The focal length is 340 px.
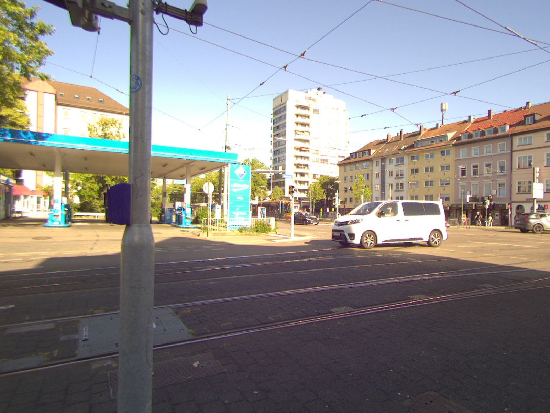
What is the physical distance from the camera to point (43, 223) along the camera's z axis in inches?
838

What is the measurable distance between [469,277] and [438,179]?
64756 mm

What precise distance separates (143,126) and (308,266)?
22.6ft

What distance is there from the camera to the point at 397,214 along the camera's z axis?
43.8 ft

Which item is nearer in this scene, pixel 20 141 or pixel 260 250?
pixel 260 250

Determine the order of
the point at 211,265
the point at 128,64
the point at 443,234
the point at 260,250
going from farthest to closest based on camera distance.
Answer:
the point at 443,234
the point at 260,250
the point at 211,265
the point at 128,64

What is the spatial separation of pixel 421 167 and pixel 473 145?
11.0 m

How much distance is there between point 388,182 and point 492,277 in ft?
239

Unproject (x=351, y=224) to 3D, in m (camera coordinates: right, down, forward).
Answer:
(3.01, 0.68, 13.23)

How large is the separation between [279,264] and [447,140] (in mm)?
65134

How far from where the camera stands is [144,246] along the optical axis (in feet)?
43.3

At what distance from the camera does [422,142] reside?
2710 inches

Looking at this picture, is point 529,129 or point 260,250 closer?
point 260,250

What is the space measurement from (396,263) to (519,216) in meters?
24.9

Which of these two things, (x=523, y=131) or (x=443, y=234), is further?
(x=523, y=131)

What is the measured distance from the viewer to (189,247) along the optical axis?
40.9ft

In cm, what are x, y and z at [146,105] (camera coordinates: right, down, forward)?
(-62, -47, 167)

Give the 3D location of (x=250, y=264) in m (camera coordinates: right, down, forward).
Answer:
(-0.59, 1.34, 8.10)

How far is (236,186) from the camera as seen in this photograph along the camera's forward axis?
19.9 meters

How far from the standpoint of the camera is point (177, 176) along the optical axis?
123 feet

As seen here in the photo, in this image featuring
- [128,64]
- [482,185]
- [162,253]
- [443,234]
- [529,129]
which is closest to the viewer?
[128,64]

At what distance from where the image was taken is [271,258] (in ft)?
31.1

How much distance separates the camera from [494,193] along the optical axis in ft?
183
